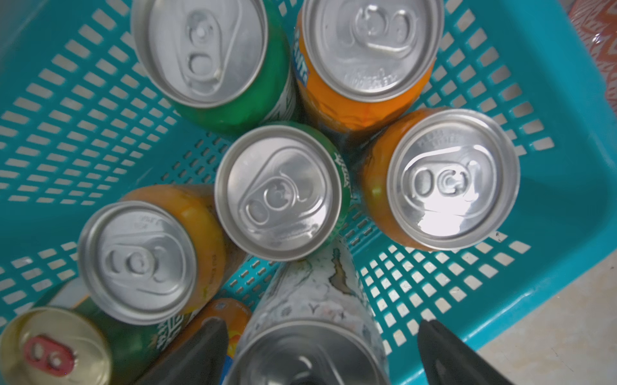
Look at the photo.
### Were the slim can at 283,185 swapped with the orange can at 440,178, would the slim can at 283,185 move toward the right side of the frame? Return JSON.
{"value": "yes"}

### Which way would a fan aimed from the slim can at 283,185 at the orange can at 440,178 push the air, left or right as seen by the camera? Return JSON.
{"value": "right"}

